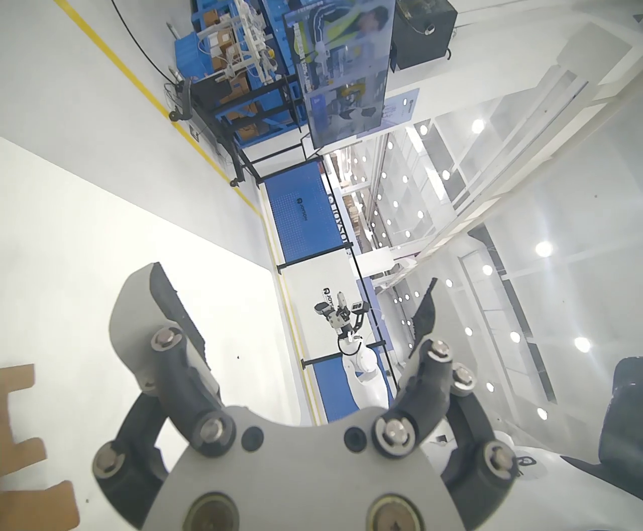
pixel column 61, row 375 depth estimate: 0.2 m.
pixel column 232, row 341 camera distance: 0.6 m.
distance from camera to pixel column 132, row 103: 1.4 m.
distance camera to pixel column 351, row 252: 3.6 m.
